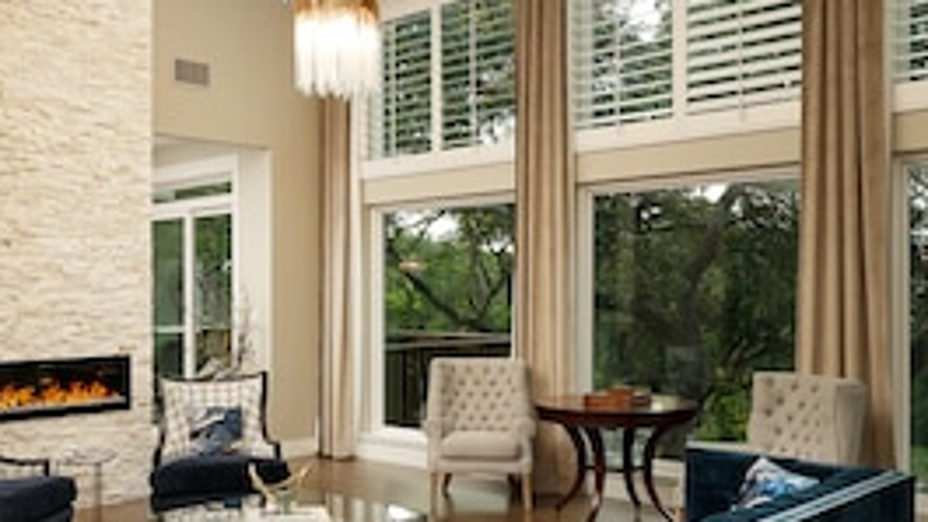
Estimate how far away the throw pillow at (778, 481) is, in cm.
376.4
